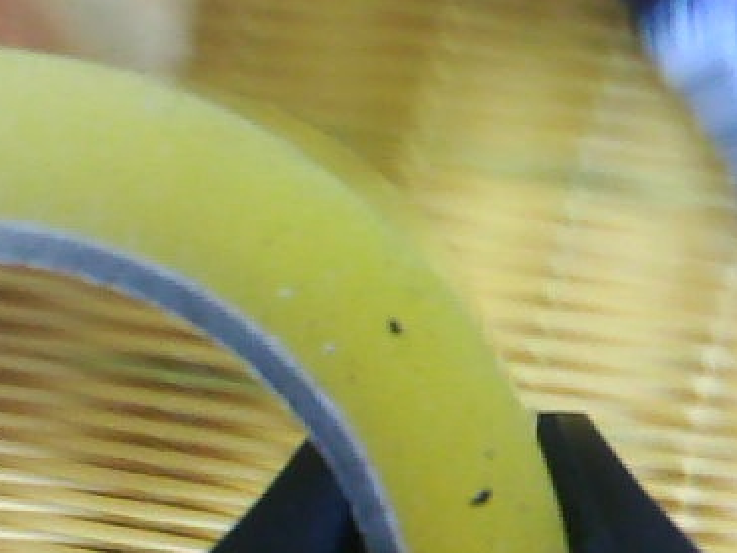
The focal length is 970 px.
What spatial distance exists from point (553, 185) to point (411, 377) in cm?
11.9

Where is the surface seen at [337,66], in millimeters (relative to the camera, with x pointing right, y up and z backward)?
(-6, 41, -192)

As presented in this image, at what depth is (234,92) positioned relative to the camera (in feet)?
0.632

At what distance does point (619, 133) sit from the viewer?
0.193m

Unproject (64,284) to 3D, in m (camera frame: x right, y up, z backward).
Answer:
(-0.059, -0.001, -0.198)

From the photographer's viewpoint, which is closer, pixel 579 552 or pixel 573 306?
pixel 579 552

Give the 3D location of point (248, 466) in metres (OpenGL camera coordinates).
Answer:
(-0.024, -0.039, -0.204)

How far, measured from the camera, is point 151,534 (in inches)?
8.06

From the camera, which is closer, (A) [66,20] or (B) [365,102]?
(A) [66,20]

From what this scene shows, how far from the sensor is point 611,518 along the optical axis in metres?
0.086

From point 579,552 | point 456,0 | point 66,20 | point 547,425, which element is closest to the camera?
point 579,552

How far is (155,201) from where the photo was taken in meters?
0.083

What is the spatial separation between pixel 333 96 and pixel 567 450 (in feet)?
0.364

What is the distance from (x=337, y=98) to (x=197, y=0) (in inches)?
1.24

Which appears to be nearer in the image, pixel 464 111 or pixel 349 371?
pixel 349 371

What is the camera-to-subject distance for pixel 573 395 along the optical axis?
199mm

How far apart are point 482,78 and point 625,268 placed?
0.048m

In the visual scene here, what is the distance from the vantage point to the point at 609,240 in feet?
0.642

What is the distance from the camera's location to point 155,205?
8.3 centimetres

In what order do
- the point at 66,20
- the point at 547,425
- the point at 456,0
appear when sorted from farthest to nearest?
1. the point at 456,0
2. the point at 66,20
3. the point at 547,425

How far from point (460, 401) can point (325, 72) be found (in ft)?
0.394

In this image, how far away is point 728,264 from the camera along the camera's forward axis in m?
0.195

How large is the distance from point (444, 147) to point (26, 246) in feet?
0.398
